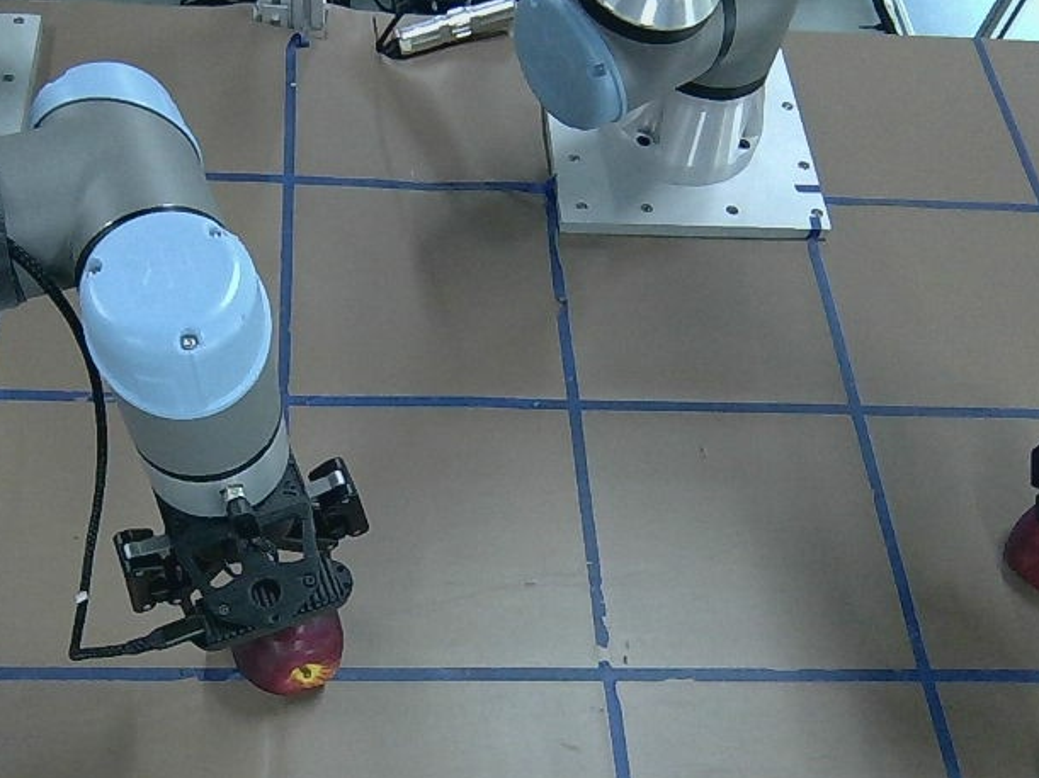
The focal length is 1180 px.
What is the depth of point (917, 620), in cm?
90.0
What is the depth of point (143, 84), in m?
0.572
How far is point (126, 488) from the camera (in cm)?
92.3
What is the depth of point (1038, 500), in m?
0.815
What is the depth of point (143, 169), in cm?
53.9
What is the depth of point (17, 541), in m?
0.900
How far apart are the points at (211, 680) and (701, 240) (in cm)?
60.4
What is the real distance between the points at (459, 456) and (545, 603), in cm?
14.1
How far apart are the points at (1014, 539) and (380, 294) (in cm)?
54.7
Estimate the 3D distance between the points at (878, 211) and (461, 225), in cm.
39.0
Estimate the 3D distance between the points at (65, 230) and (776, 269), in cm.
73.7
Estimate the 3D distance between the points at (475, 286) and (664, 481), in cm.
24.3
